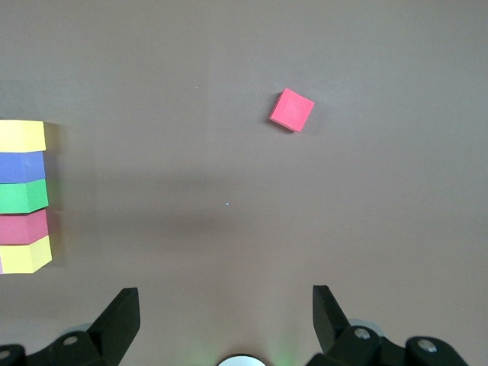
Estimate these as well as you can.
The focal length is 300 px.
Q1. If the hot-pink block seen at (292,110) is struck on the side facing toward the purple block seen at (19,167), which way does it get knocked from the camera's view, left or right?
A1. right

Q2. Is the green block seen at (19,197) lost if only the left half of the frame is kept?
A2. no

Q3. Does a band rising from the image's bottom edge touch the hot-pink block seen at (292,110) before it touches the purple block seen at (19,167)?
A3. no

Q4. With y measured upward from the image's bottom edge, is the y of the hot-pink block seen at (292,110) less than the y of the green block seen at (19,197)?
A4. no

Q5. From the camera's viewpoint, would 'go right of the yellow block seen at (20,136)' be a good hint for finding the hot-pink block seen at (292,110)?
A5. yes

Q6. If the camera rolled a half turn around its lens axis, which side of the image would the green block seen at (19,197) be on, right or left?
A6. right

